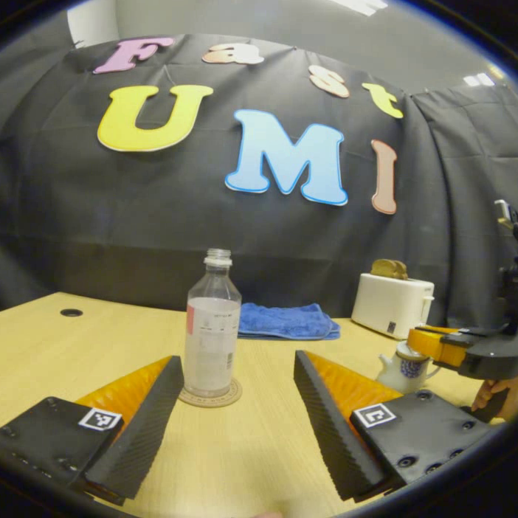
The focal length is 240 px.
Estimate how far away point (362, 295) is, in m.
0.63
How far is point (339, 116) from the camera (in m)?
0.67
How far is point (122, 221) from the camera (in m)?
0.59
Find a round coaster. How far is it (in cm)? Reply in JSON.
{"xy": [196, 401], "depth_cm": 24.5}
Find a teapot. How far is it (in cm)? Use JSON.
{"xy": [403, 375], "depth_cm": 21.7}
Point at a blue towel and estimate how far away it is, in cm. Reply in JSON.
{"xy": [301, 323], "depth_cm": 54.6}
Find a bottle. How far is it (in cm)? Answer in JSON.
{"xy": [212, 310], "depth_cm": 25.1}
